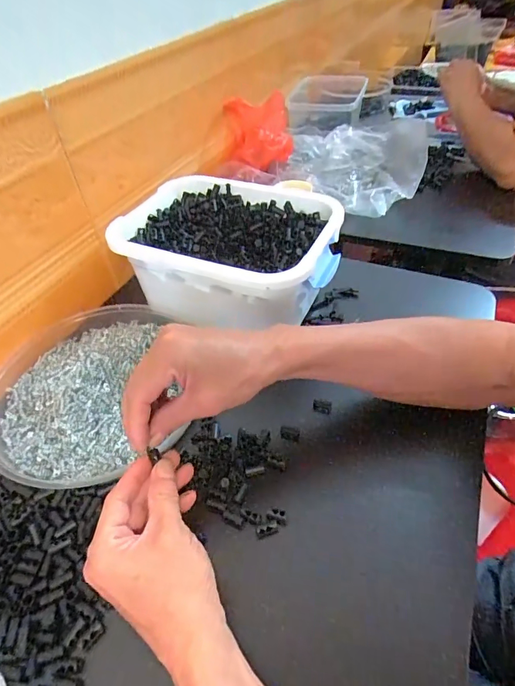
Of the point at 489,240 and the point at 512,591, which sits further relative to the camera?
the point at 489,240

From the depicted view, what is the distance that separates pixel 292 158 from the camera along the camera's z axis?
0.792 m

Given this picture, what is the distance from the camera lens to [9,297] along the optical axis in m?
0.434

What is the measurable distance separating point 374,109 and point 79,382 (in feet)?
3.535

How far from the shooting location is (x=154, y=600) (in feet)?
0.825

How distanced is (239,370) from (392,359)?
0.138 m

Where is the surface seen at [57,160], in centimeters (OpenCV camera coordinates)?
(-22.5, -20.5, 44.8)

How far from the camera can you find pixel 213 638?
246 mm

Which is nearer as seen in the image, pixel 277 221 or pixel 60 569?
pixel 60 569

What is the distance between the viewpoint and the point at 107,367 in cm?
43.1

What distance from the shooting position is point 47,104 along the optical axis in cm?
41.7

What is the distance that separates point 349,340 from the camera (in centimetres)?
33.0

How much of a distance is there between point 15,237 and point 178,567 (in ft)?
1.219

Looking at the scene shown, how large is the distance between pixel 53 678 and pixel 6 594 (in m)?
0.074

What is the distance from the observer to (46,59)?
47.70 inches

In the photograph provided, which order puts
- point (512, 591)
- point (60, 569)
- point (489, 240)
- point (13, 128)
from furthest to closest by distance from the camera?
point (489, 240), point (512, 591), point (13, 128), point (60, 569)

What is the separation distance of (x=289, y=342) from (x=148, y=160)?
15.94 inches

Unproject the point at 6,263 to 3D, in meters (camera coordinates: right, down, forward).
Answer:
(-0.267, -0.084, 0.422)

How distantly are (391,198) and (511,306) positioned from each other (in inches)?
20.83

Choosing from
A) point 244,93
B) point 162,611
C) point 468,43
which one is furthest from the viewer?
point 468,43

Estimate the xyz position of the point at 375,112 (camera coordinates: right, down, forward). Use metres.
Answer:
(0.324, -0.633, 1.090)

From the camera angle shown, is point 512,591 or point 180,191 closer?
point 512,591

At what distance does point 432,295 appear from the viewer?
55.3 cm
